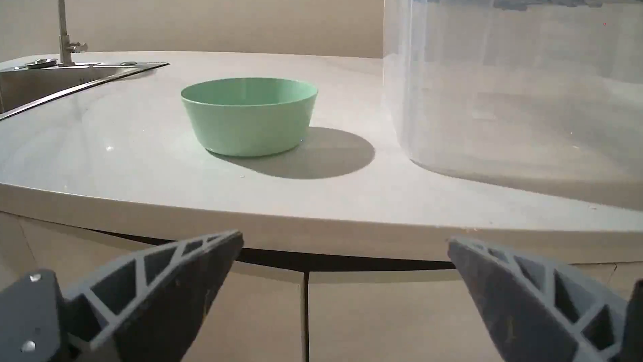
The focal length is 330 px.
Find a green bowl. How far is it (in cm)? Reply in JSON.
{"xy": [249, 115], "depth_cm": 23.8}
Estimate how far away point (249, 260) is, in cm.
19.6
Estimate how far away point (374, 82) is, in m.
0.62
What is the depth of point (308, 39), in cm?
114.9
